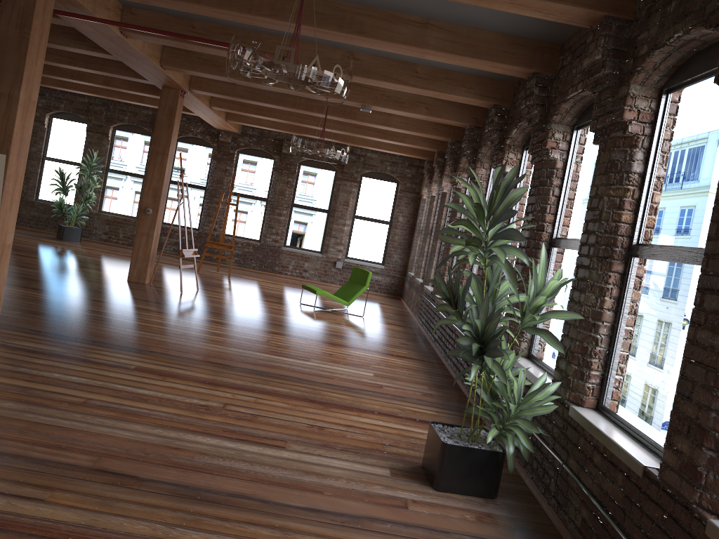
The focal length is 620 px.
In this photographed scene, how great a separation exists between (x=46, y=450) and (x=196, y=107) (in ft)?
28.8

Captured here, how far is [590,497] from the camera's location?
10.8 feet

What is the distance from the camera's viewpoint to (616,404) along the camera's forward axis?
3.63m

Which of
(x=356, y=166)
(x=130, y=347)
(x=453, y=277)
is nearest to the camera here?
(x=130, y=347)

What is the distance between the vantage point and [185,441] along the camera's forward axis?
12.8ft

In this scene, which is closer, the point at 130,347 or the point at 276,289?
the point at 130,347

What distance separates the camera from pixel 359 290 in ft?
34.5

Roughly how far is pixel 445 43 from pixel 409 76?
4.85 ft

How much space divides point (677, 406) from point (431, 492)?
1677 millimetres

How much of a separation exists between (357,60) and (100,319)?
3.98 meters

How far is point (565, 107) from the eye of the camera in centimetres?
506

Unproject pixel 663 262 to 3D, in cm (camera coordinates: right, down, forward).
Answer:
(166, 12, 340)

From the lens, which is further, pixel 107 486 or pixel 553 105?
pixel 553 105

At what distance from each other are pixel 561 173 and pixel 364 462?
2873mm

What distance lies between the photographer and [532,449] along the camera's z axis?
3.74 metres

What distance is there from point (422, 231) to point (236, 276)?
4.25 meters

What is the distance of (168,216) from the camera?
14.7m

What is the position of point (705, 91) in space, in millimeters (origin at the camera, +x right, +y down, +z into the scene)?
(1864, -805, 3353)

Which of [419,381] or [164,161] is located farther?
[164,161]

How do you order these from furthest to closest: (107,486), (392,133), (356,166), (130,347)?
(356,166)
(392,133)
(130,347)
(107,486)

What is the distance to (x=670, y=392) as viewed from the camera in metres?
3.11

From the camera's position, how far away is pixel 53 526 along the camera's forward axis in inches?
107

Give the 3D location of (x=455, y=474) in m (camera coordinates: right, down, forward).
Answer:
(0.60, 1.46, 3.87)
